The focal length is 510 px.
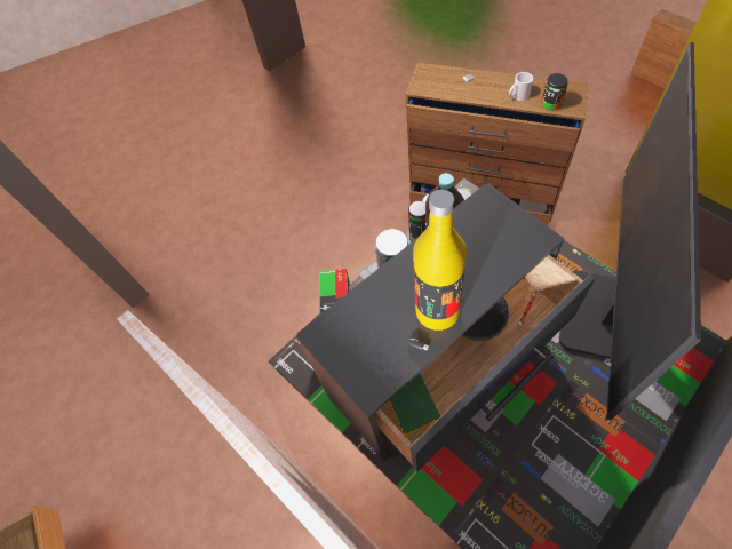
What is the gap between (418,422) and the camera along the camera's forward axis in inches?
36.18

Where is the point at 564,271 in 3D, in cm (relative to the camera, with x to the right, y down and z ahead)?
(37.5, -0.5, 94.6)

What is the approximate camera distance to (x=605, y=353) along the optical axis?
1150 millimetres

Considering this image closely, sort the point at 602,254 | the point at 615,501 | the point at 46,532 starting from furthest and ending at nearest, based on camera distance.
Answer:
1. the point at 602,254
2. the point at 46,532
3. the point at 615,501

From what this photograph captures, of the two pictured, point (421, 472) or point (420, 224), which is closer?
point (421, 472)

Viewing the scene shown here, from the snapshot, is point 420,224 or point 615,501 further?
point 420,224

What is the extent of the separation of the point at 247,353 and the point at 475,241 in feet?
5.23

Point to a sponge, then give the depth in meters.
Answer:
[414,406], 0.935 meters

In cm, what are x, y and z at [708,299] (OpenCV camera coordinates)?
(153.3, 11.1, 219.8)

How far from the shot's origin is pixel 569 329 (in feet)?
3.90

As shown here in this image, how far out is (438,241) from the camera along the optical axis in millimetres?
676

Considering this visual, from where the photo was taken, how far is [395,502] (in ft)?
6.30

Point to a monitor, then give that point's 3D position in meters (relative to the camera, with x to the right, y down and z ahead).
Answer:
(650, 256), at (0.503, -0.031, 0.876)

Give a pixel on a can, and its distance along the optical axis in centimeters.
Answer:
(416, 220), 126.3 centimeters

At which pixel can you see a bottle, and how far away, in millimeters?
[439, 265], 698 millimeters

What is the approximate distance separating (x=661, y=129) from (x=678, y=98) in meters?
0.08

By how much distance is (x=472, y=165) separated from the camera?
231.6 cm

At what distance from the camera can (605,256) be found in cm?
236.5

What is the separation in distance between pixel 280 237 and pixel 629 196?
1.81m

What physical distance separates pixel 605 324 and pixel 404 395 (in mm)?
563

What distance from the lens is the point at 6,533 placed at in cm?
183.2
